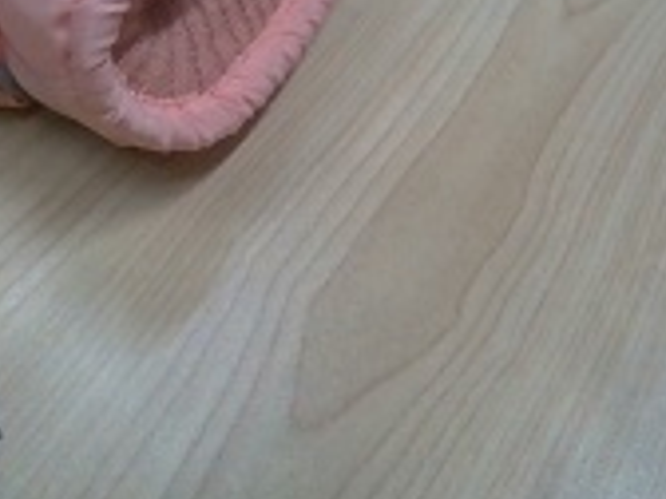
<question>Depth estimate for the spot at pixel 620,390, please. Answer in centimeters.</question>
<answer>13.9 cm</answer>
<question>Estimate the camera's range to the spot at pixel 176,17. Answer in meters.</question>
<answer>0.160 m</answer>
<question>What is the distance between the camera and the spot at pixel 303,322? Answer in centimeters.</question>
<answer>14.3 cm</answer>
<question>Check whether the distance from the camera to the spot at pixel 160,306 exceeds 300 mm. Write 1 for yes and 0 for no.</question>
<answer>0</answer>
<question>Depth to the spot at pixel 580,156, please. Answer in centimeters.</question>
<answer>17.5 cm</answer>
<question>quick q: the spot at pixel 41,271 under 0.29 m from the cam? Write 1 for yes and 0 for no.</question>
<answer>1</answer>
